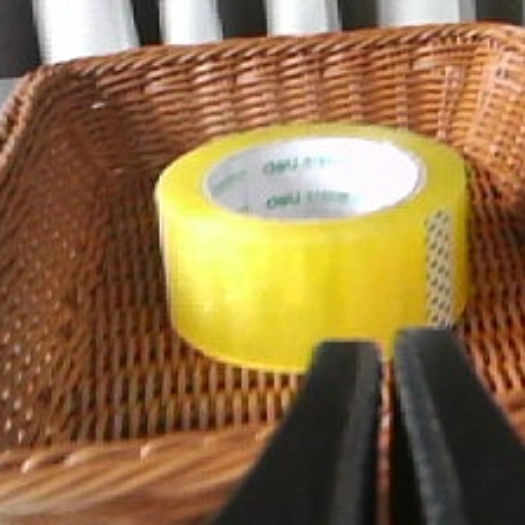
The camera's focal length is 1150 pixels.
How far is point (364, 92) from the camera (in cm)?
56.5
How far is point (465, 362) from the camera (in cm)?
10.1
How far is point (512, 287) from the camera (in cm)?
42.9
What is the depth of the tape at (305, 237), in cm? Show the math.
Physical size: about 10.5 cm
Edges: (165, 264), (468, 226)
Size in the image = sqrt((468 - 165)^2 + (264 - 226)^2) = 305 px
Depth = focal length * physical size / size in the image = 1150 * 10.5 / 305 = 39.6 cm
